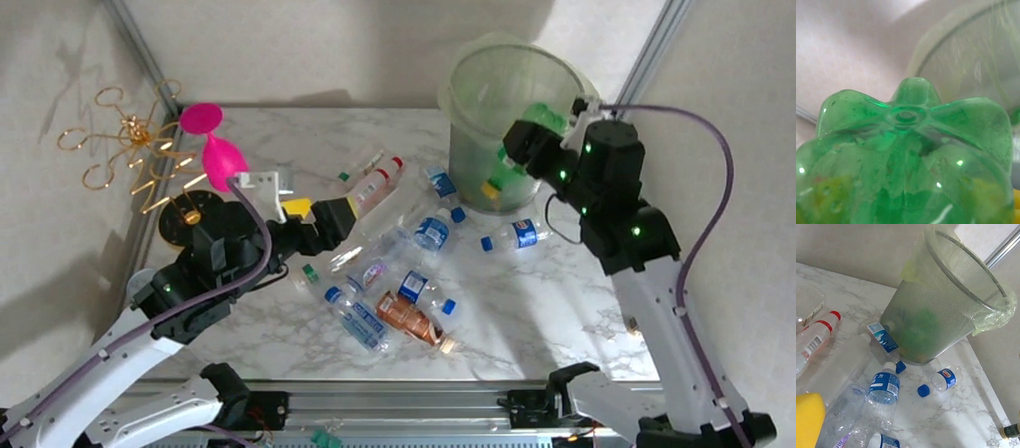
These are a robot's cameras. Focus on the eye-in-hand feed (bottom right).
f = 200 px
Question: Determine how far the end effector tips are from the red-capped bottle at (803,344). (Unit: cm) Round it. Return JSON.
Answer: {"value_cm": 35}

